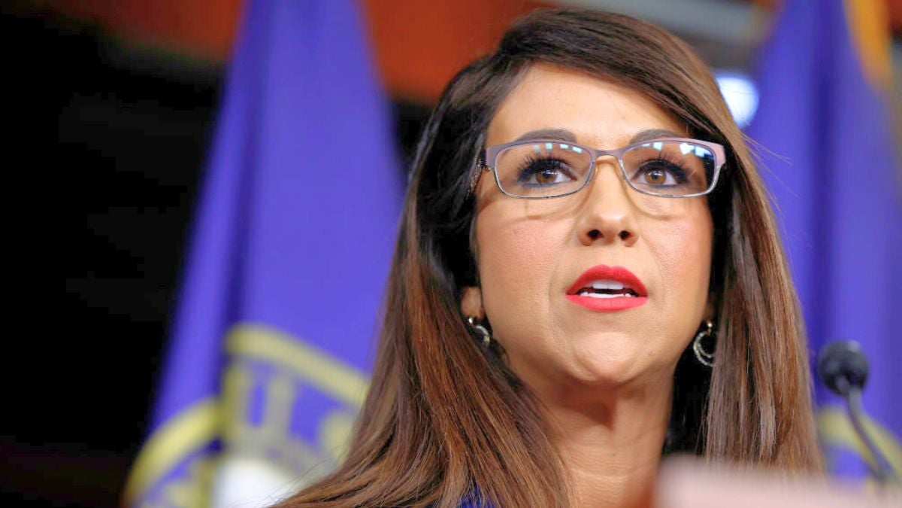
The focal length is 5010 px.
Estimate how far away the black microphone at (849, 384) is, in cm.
272.9
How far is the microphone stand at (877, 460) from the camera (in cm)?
270.4
